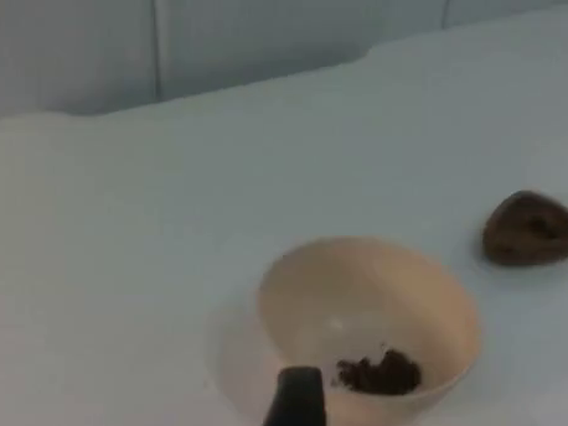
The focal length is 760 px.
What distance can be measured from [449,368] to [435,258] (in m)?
0.146

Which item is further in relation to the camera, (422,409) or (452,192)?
(452,192)

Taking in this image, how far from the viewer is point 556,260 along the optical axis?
64.7 cm

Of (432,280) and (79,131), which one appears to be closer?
(432,280)

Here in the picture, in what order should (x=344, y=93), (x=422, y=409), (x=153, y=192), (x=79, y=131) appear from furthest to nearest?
(x=344, y=93)
(x=79, y=131)
(x=153, y=192)
(x=422, y=409)

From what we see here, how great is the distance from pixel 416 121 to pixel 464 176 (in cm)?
10.2

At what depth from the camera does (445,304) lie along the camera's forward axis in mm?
531

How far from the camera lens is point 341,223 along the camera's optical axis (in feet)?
2.192

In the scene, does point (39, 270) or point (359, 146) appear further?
point (359, 146)

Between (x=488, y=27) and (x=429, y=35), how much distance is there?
0.293 ft

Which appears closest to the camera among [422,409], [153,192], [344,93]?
[422,409]

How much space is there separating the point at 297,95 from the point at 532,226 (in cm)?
30.1

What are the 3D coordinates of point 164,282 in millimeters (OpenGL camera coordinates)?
(-94, -55, -594)

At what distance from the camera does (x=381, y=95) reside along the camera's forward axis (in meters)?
0.853

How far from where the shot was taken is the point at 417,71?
0.908 meters

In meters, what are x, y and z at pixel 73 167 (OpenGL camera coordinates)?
(-0.196, 0.042, -0.705)

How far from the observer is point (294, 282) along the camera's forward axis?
53.9 cm

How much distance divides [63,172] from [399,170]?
1.043 feet

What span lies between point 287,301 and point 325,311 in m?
0.042

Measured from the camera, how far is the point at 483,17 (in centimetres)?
102.2

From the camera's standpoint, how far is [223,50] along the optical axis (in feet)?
2.769

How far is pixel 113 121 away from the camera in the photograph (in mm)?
771

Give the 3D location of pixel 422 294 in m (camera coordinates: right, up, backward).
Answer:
(0.099, -0.058, -0.547)
